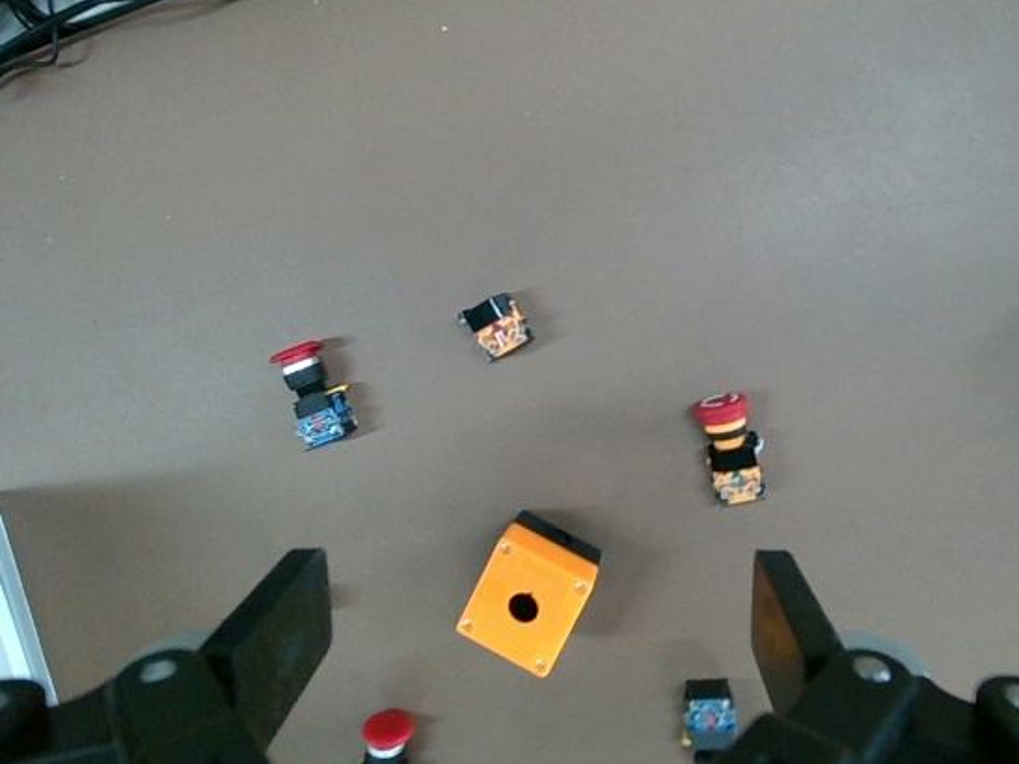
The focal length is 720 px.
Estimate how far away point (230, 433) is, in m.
0.578
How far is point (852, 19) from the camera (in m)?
0.501
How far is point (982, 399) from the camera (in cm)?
50.8
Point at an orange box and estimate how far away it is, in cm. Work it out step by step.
Location: (529, 591)
Edge pixels: (499, 655), (563, 531)
Apparent span = sqrt((563 - 499)^2 + (655 - 531)^2) = 140 px
Physical span: about 9.5 cm
Distance from the camera = focal length * physical span / apparent span = 720 * 9.5 / 140 = 48.9 cm
